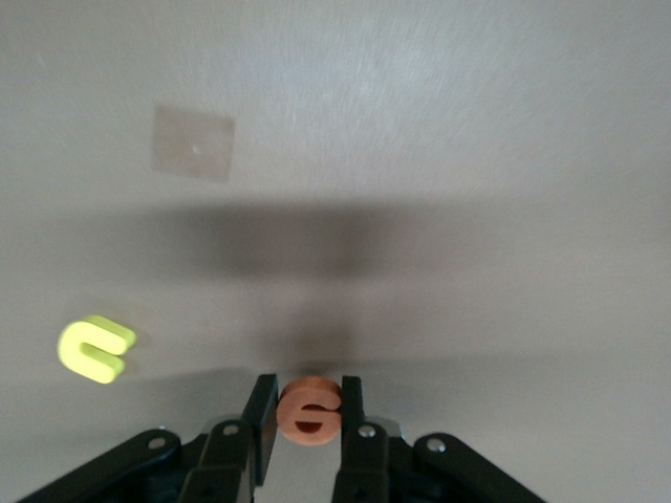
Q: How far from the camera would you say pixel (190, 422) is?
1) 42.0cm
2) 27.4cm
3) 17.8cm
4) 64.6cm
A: 3
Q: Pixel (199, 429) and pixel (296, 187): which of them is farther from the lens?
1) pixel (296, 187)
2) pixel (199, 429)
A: 2
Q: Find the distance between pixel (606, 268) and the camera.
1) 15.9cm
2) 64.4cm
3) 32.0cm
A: 1
